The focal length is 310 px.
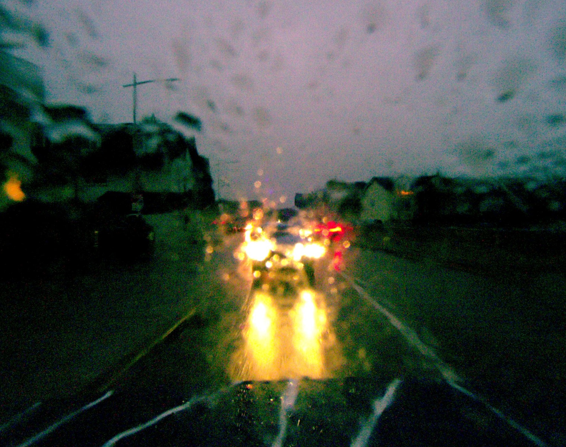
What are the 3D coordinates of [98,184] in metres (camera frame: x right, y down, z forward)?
(-14.51, -3.09, 24.91)

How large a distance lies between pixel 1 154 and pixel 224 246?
39.9ft

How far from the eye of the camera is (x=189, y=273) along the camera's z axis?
10.4 metres

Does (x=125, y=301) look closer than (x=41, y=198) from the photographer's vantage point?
Yes

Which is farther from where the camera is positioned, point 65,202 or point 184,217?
point 65,202

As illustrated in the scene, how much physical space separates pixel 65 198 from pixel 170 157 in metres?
8.57

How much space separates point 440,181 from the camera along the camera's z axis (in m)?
45.2

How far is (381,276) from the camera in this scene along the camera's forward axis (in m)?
8.98

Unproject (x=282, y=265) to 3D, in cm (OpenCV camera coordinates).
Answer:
(1, 112, 818)

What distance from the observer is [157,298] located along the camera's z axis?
690 centimetres

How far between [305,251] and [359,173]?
7164 cm

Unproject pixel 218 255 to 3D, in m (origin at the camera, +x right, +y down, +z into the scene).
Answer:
(-3.25, 1.66, 15.85)

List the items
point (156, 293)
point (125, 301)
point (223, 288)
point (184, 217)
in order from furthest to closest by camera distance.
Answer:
point (184, 217)
point (223, 288)
point (156, 293)
point (125, 301)

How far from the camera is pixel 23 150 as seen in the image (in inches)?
559

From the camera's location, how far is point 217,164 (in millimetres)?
34610

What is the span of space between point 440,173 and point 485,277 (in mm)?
41894

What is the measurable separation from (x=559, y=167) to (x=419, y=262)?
14.7 metres

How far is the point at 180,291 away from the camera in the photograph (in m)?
7.58

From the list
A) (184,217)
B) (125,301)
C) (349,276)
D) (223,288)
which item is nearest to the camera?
(125,301)

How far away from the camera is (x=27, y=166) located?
14.4 metres

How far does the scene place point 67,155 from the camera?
950 inches

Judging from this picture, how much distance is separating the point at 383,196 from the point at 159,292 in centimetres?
5171

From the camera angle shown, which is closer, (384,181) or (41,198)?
(41,198)
